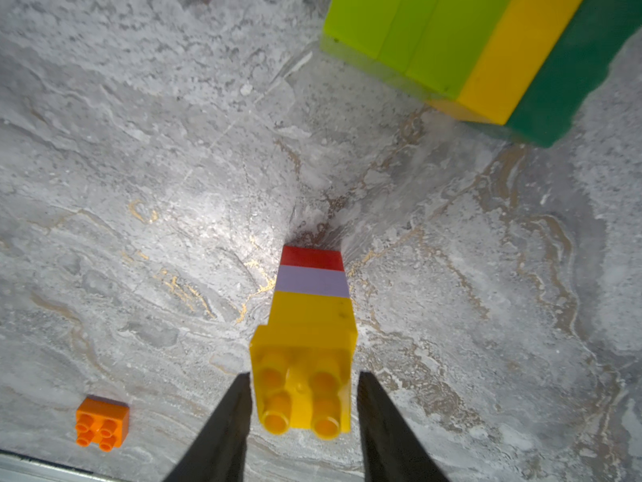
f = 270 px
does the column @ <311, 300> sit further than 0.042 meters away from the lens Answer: Yes.
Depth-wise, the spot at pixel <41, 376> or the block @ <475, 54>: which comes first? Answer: The block @ <475, 54>, it seems.
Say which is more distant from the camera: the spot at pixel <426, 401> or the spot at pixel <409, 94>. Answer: The farther one is the spot at pixel <426, 401>.
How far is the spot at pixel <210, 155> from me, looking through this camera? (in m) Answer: 0.123 meters or so.
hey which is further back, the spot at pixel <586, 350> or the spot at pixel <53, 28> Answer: The spot at pixel <586, 350> is deeper.
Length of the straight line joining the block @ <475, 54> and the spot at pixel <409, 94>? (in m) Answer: approx 0.031 meters
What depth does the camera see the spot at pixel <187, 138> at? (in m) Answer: Roughly 0.120 meters from the viewpoint.
